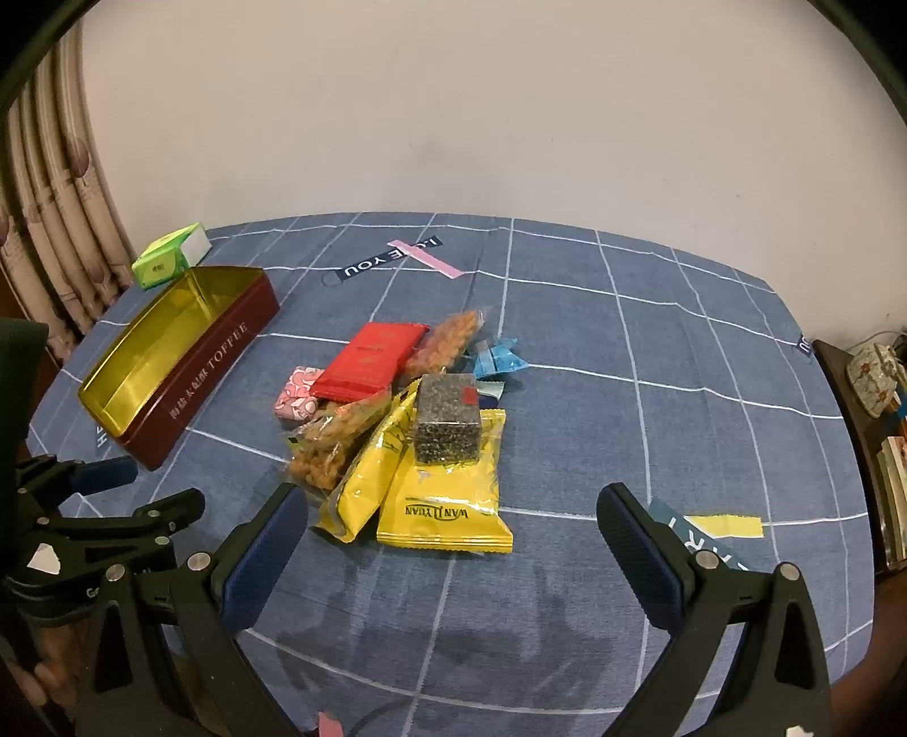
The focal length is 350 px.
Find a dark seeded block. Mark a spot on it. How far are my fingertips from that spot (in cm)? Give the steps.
Where the fingertips would meet: pixel (456, 481), depth ≈ 12.9 cm
Dark seeded block: pixel (447, 423), depth ≈ 18.3 cm
Ahead = object depth − fingertip depth = 18.3 − 12.9 = 5.4 cm
Right of the fingertips ≈ -0.4 cm
Down from the fingertips ≈ -1.6 cm
Straight-line distance = √(ahead² + right² + down²) = √(5.4² + (-0.4)² + (-1.6)²) = 5.6 cm
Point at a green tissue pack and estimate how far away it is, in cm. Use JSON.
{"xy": [169, 258], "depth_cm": 41.3}
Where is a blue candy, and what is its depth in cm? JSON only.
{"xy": [499, 360], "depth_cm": 25.8}
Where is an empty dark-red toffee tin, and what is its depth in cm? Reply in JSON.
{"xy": [209, 369], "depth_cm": 27.1}
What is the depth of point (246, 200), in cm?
52.1
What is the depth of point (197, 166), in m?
0.463
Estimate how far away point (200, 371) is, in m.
0.261
